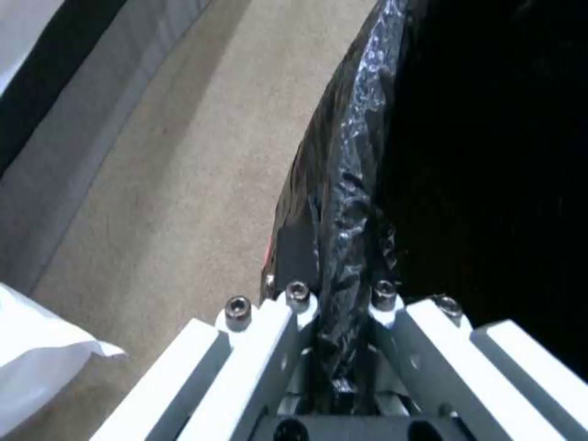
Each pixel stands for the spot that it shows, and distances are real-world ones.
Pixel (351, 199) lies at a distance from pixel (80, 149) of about 59.4 centimeters.
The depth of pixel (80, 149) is 52.8 centimeters.
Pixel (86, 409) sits 42.8 centimeters from the camera.
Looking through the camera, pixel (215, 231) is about 51.8 centimeters away.
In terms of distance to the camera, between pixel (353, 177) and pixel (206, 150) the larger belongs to pixel (206, 150).
